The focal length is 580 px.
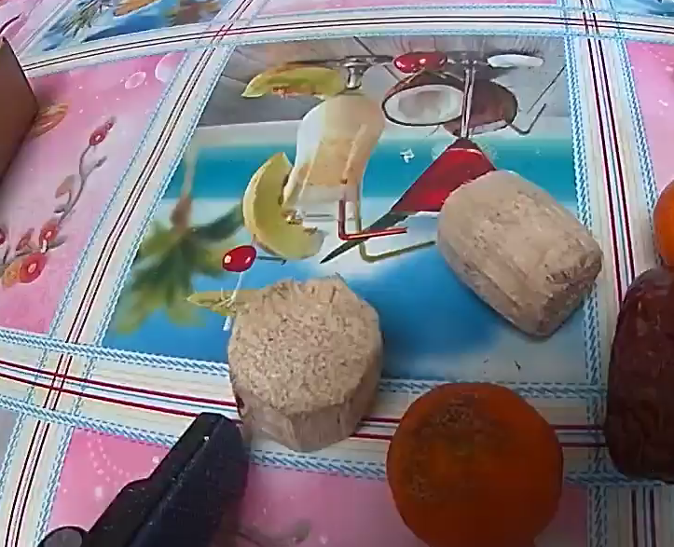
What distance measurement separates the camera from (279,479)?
0.116 m

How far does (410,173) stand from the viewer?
15.6 centimetres

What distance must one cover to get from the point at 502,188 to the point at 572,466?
6.0 centimetres

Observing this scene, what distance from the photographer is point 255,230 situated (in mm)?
157

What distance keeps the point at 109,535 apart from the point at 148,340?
0.071 metres

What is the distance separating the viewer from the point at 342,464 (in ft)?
0.378

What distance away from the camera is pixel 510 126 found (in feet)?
0.520

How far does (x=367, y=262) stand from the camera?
14.2 cm

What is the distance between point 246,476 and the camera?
117mm

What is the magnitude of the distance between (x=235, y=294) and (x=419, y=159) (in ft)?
0.207

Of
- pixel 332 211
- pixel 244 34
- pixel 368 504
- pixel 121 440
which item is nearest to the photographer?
pixel 368 504

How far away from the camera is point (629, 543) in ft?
0.299

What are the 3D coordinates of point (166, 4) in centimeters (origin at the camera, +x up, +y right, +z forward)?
(12.9, -9.2, 25.5)

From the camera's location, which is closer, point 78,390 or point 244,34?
point 78,390

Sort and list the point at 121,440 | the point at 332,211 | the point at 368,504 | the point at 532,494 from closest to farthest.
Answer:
the point at 532,494 → the point at 368,504 → the point at 121,440 → the point at 332,211

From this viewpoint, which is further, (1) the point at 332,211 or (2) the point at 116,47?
(2) the point at 116,47

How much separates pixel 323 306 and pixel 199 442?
36 mm

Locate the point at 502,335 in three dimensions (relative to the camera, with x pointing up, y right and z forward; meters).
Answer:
(-0.014, 0.036, 0.123)

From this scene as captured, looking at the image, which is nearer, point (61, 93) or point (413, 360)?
point (413, 360)

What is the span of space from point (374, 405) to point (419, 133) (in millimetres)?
83

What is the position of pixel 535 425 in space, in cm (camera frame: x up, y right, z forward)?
(-2.5, 3.2, 8.8)

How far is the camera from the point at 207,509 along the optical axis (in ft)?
0.327

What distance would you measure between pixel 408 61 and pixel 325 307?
0.109 metres
